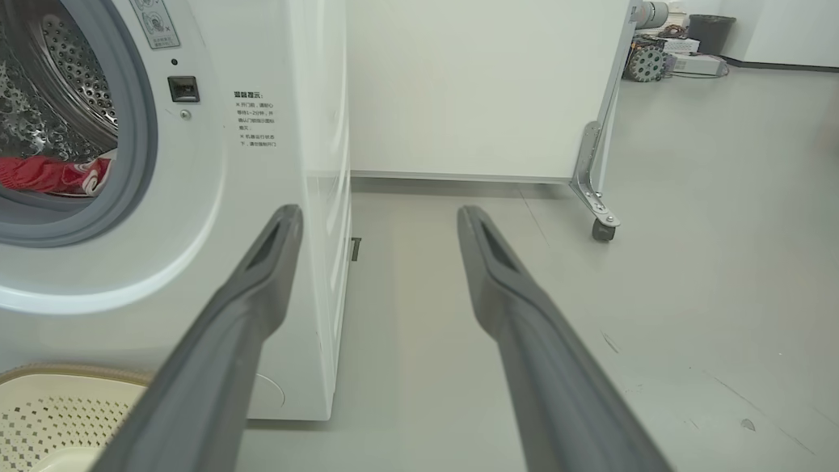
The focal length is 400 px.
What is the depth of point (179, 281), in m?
0.383
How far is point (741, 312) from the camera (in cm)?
68.7
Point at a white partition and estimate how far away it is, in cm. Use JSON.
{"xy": [478, 35], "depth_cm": 83.8}
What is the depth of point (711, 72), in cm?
256.1
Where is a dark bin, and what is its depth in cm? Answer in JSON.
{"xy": [710, 32], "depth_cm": 287.2}
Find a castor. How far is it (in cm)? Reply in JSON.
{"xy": [604, 229], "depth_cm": 86.6}
